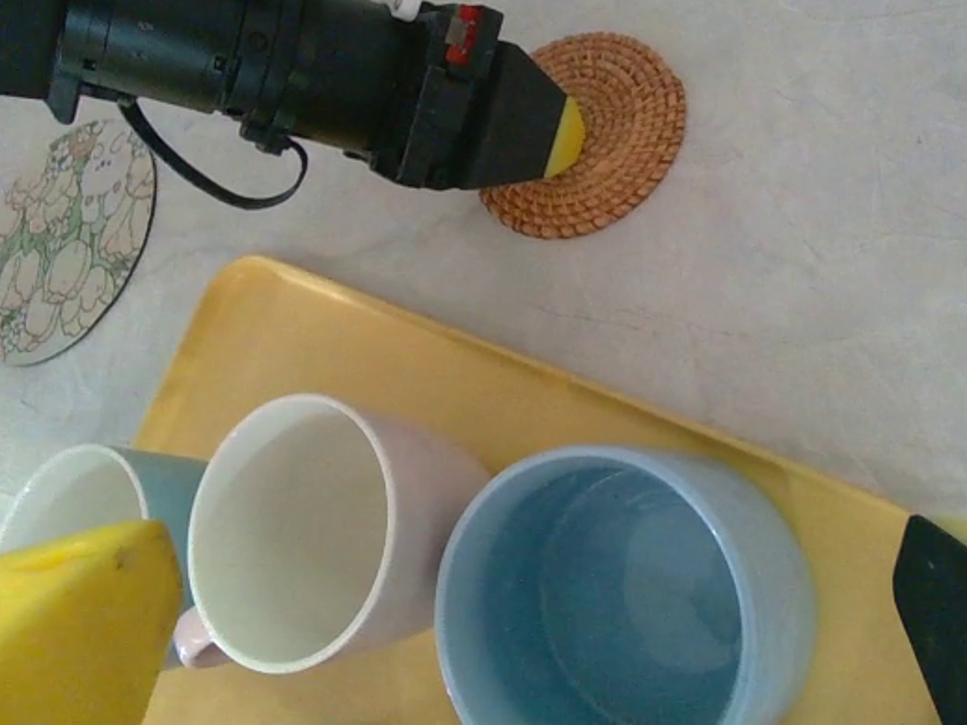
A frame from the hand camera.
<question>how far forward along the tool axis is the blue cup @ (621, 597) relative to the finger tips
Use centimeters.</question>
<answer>In the gripper's forward direction, the gap from the tips to the blue cup @ (621, 597) measures 12.1cm.</answer>
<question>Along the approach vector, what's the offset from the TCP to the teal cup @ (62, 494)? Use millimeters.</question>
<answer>In the pointing direction, the distance still to close between the jaws and the teal cup @ (62, 494) is 148mm.</answer>
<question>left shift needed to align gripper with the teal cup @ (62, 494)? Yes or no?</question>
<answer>yes</answer>
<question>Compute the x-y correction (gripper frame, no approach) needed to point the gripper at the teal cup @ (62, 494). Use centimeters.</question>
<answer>The in-plane displacement from the gripper axis to the teal cup @ (62, 494) amounts to 18.3cm left and 12.7cm down.</answer>
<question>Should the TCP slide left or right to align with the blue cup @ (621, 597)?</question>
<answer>To grasp the blue cup @ (621, 597), the jaws have to slide right.</answer>
